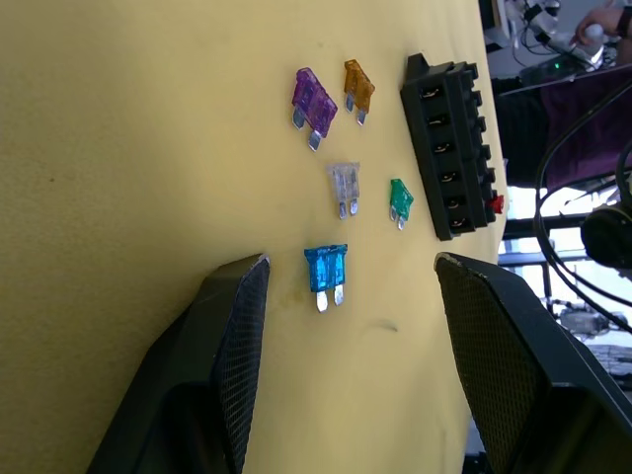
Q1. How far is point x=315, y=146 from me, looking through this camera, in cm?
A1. approx. 12.5 centimeters

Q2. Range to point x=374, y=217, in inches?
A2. approx. 6.2 inches

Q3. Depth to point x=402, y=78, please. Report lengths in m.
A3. approx. 0.214 meters

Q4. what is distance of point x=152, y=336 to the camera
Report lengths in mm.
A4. approx. 73 millimeters

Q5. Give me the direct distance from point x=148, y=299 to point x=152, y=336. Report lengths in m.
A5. approx. 0.007 meters

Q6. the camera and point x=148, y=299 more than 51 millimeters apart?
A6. yes

